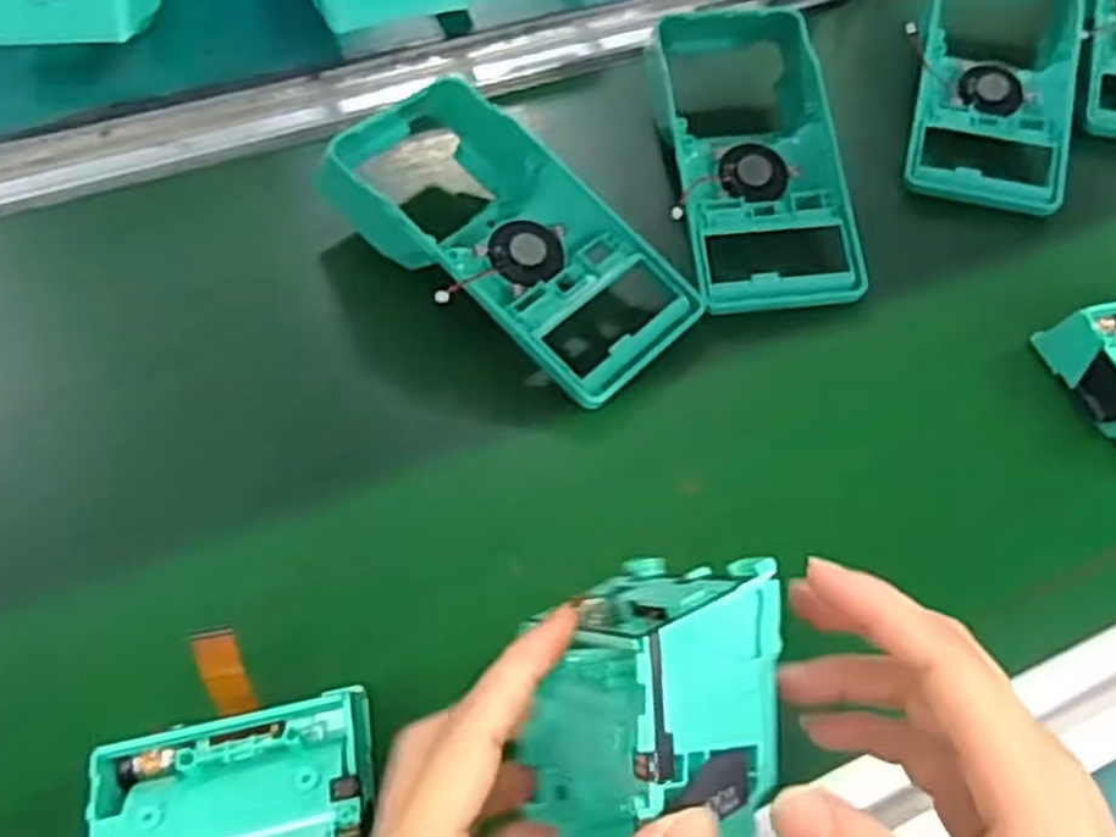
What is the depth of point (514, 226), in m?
0.41
